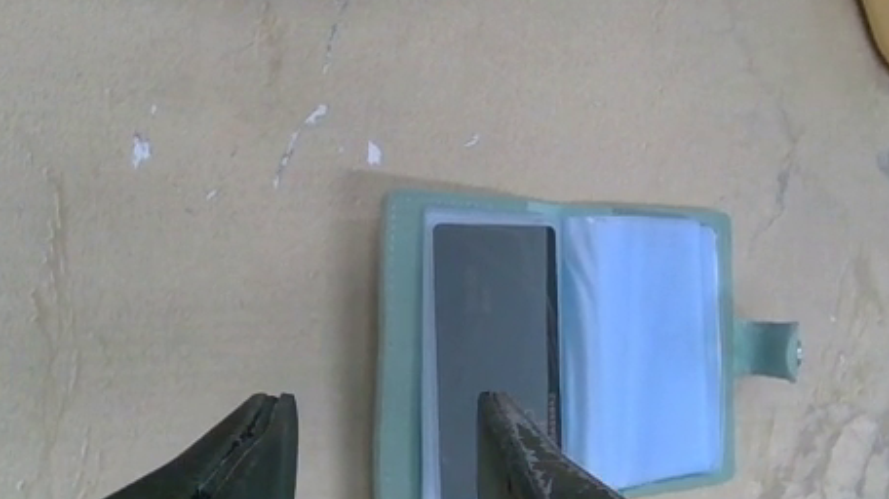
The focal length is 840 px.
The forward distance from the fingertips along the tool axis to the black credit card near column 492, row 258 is 10.1 centimetres.
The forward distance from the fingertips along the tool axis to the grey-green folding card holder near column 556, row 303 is 10.0 centimetres.
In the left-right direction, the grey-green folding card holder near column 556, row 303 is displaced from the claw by 5.1 centimetres to the right.
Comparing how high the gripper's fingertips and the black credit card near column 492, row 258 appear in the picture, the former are lower.
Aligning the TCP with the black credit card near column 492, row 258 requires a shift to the right.
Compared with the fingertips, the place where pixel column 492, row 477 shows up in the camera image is lower.
